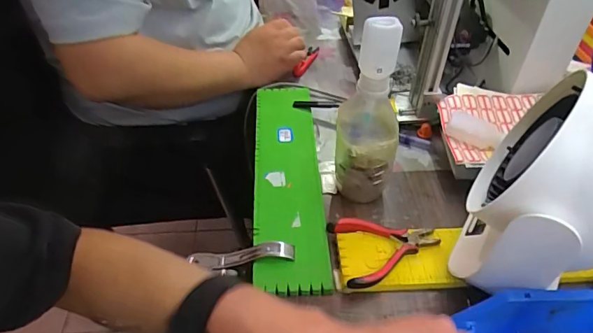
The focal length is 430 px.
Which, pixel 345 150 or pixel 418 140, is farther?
pixel 418 140

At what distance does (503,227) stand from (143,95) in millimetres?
462

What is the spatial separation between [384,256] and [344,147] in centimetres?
12.6

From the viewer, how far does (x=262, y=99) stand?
2.253 feet

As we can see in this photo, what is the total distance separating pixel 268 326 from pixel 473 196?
10.33 inches

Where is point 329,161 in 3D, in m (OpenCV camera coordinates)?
(0.045, -0.006, 0.593)

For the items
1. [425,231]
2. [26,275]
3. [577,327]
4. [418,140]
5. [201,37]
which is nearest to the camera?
[26,275]

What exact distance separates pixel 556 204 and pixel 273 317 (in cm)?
21.6

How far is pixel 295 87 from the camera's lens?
71.0cm

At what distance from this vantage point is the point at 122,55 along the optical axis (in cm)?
54.4

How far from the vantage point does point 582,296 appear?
0.349m

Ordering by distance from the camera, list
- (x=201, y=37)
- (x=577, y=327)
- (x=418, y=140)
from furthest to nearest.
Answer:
(x=201, y=37) > (x=418, y=140) > (x=577, y=327)

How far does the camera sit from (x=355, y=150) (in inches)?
18.47

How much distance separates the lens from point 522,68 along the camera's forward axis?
555 mm

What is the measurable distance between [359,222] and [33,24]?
611mm

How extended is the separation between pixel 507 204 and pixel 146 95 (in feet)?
1.509

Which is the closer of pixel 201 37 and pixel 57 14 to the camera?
pixel 57 14

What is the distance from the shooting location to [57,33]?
0.509 meters

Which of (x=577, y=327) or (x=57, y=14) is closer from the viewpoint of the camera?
(x=577, y=327)

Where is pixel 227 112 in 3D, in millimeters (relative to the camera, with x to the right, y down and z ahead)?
(-124, -97, 779)

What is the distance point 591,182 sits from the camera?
0.299 metres

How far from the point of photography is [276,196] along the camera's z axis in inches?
21.22

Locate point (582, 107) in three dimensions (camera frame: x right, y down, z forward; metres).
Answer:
(0.199, -0.041, 0.302)
